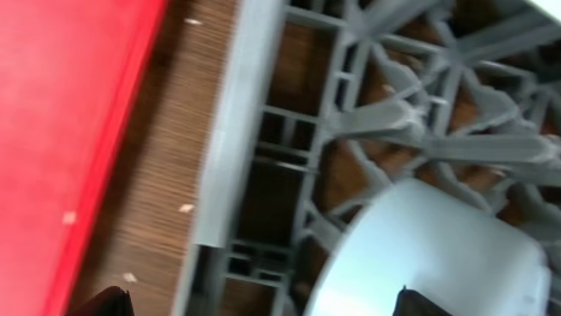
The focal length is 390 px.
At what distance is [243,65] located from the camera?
0.381 feet

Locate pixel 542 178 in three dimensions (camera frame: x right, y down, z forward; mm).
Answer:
(135, 11, 206)

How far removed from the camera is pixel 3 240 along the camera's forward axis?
0.202 meters

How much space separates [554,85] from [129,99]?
224mm

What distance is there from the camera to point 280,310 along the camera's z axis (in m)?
0.207

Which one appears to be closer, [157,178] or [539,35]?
[539,35]

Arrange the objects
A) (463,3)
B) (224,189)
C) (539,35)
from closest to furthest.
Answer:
1. (224,189)
2. (539,35)
3. (463,3)

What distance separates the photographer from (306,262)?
0.217 metres

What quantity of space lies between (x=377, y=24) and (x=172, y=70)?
0.356 ft

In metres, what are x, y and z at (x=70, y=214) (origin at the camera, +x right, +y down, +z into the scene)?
(-0.115, 0.031, 0.205)

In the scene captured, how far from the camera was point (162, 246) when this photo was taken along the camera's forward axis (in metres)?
0.215

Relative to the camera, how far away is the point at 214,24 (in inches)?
8.35

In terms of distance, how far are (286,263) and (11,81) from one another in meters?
0.175

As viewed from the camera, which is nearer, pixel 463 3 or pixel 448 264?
pixel 448 264

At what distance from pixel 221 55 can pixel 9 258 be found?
16.1 centimetres

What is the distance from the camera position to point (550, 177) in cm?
20.0

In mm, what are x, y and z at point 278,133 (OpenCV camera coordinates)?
(-2, -13, 210)

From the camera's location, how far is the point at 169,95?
0.211 meters

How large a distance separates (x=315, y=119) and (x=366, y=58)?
0.142 ft

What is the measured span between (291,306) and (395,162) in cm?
9.7

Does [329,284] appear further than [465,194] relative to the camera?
No

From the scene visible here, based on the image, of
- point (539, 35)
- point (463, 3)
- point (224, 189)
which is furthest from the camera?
point (463, 3)

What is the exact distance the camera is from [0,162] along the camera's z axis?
0.656 ft
